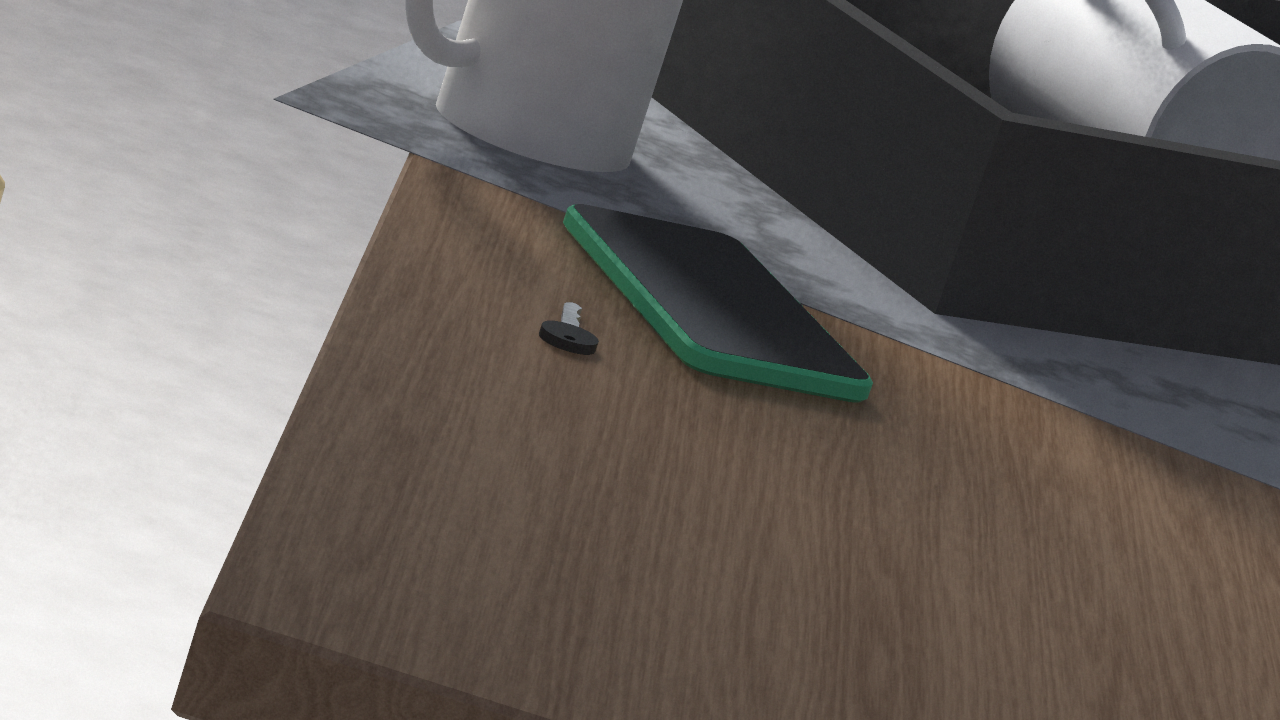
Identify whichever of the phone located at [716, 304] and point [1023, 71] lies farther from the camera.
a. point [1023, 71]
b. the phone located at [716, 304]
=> a
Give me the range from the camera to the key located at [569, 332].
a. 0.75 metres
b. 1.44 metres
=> b
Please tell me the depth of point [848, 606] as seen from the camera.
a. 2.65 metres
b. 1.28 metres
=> b
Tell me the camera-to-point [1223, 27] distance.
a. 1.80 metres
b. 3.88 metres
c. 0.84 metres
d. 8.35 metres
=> a
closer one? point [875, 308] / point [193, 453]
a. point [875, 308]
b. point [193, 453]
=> a
